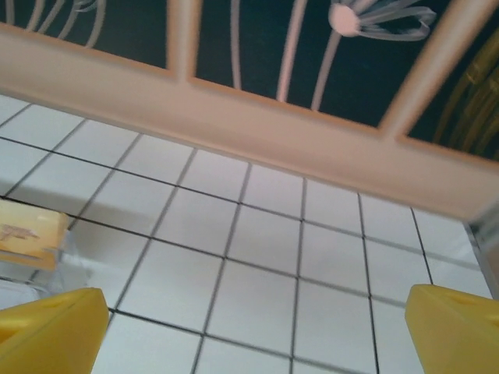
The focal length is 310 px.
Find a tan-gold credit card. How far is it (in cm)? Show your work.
Location: (32, 231)
Edge pixels: (22, 264), (34, 207)
Apparent span = √((34 − 22)² + (264 − 207)²) = 58 px
Real span ≈ 5.3 cm
Distance from the camera = focal length × real span ÷ apparent span = 310 × 5.3 ÷ 58 = 28.3 cm
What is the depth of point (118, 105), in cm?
54.2
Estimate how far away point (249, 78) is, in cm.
47.1
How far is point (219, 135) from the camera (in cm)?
54.7
